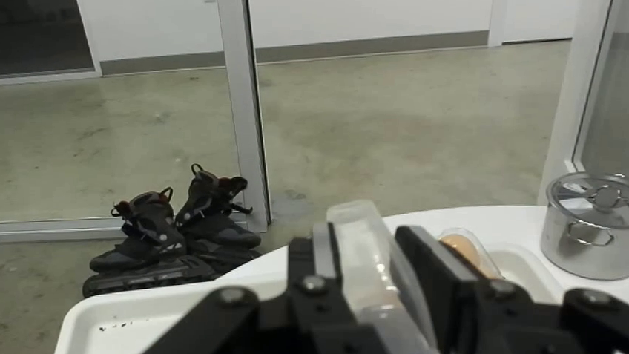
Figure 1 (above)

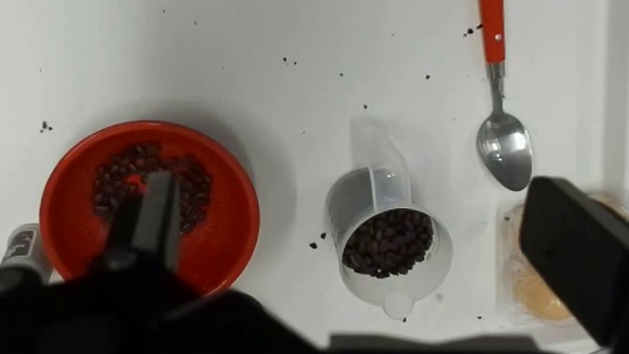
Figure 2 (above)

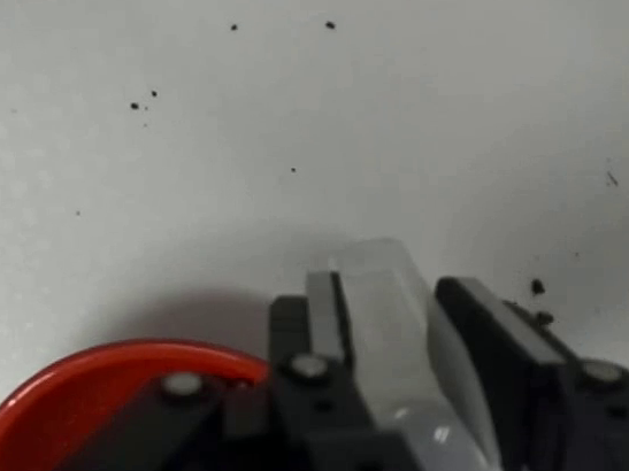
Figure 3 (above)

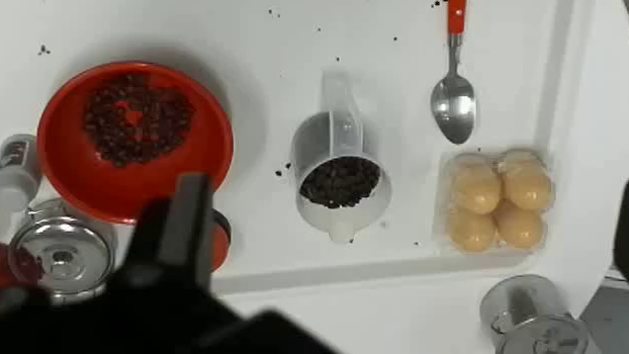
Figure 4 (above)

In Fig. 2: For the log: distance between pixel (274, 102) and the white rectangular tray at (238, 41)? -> approx 0.06 metres
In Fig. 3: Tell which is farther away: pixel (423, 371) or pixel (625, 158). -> Pixel (625, 158) is the more distant one.
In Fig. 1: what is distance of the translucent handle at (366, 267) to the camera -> Around 0.16 metres.
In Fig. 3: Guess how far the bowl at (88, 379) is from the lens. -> Roughly 0.31 metres from the viewpoint.
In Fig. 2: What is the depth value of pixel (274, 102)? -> Its depth is about 0.51 metres.
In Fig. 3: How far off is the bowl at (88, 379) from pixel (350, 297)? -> Roughly 0.17 metres.
